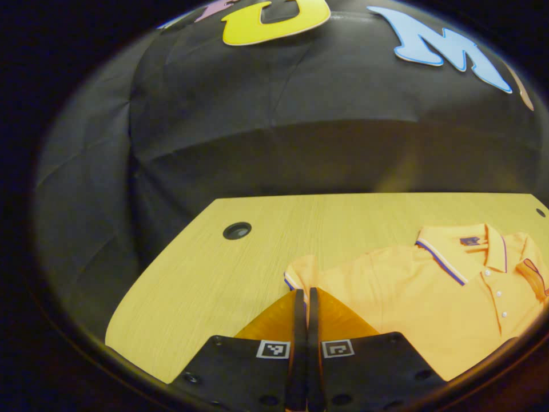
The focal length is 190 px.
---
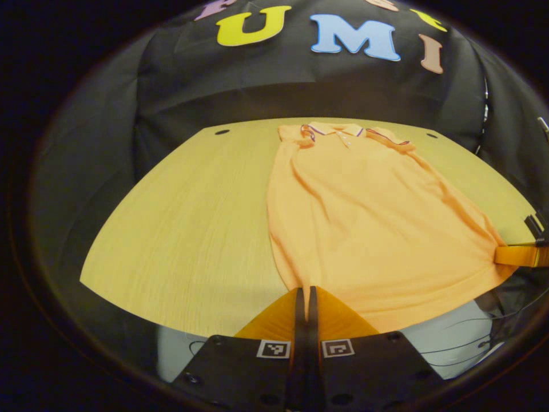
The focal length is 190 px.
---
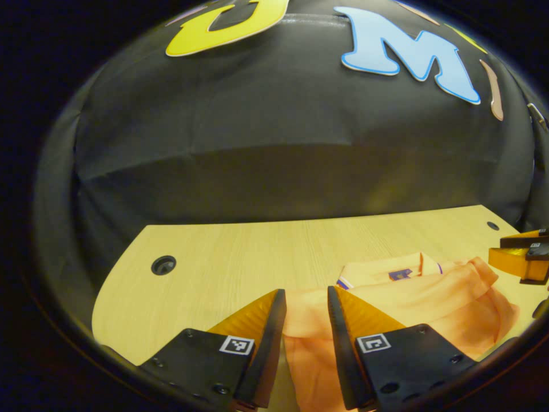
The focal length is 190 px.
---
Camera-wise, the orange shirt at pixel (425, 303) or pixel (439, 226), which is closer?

orange shirt at pixel (425, 303)

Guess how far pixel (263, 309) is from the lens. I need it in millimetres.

110

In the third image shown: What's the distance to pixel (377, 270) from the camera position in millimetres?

235

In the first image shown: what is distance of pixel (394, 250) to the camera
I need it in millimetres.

205

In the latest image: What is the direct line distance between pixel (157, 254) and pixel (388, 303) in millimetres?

426

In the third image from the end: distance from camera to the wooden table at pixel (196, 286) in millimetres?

225

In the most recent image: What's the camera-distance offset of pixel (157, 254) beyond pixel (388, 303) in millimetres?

155

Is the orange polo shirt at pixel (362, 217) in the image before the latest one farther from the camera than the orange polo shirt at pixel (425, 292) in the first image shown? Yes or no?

yes

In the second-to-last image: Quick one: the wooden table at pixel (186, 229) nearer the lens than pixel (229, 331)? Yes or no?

no

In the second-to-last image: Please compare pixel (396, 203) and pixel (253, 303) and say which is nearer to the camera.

pixel (253, 303)

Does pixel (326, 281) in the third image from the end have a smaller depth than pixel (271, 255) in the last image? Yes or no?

yes

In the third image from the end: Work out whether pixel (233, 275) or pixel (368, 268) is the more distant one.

pixel (233, 275)

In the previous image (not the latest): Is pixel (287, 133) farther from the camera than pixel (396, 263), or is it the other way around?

pixel (287, 133)

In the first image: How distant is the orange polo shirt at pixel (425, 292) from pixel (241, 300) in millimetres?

221

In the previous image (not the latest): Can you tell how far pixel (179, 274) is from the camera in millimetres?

186

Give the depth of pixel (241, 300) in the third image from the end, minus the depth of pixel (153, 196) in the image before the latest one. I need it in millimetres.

-138

